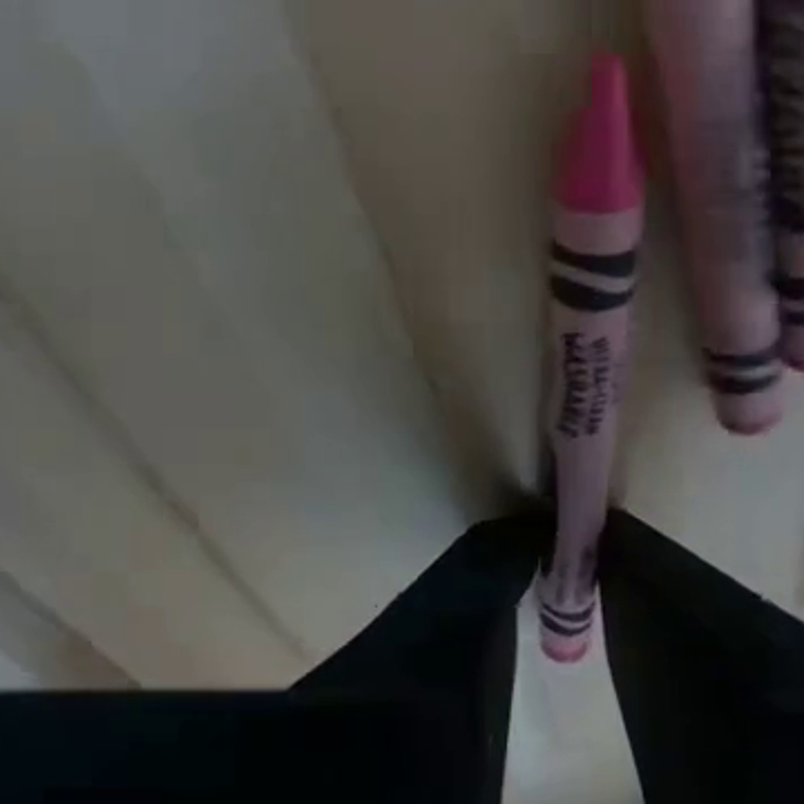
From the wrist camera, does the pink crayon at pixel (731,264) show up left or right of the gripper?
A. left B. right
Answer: B
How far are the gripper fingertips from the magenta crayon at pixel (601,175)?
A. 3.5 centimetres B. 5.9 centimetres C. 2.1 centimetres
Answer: B
